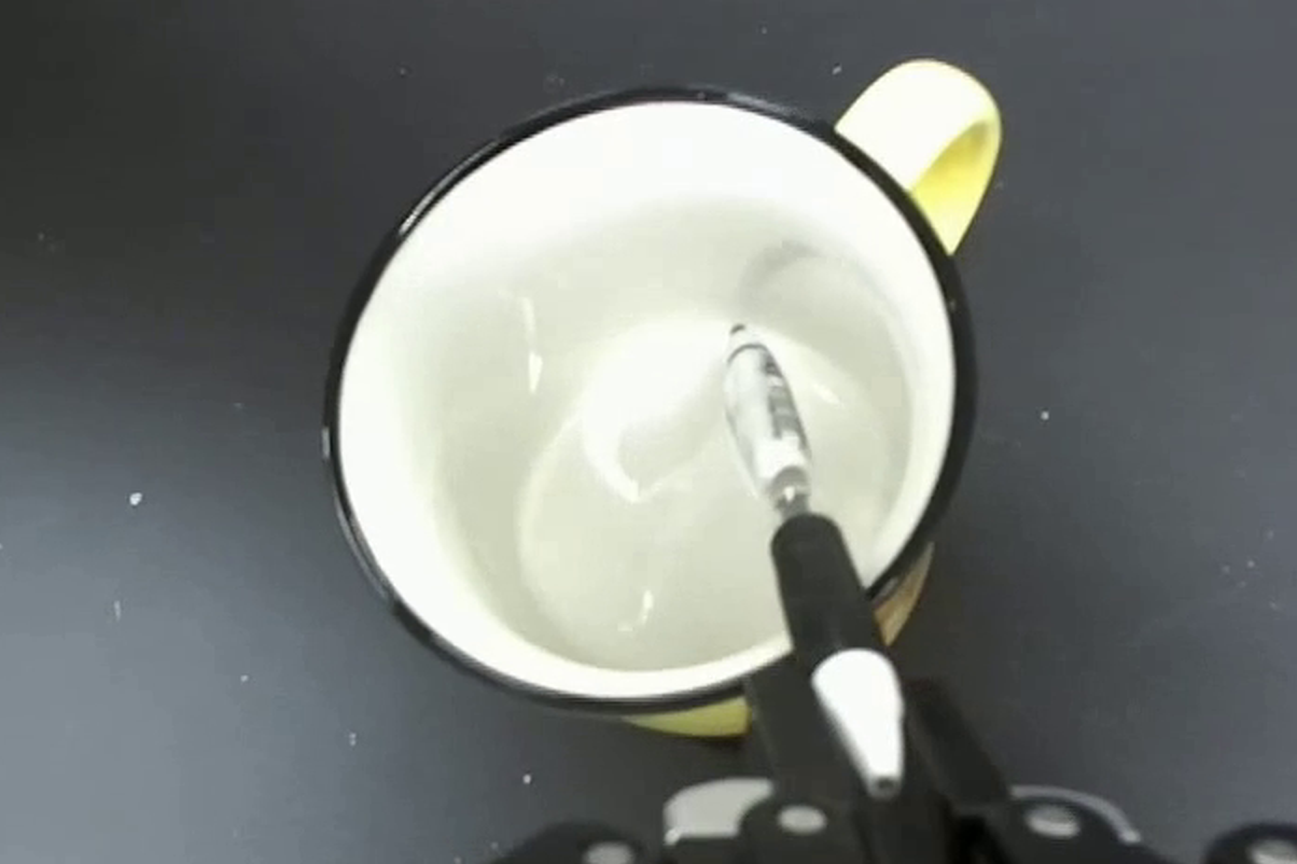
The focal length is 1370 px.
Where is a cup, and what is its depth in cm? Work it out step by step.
Position in the image: (672, 215)
Edges: (337, 350), (972, 413)
Size in pixels = √((972 − 337)² + (413 − 350)²) = 638 px
Real size ≈ 9.3 cm
Depth = focal length × real size ÷ size in pixels = 1370 × 9.3 ÷ 638 = 20.0 cm
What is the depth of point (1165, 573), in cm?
26.2
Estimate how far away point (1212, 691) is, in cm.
25.6
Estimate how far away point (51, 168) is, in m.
0.339
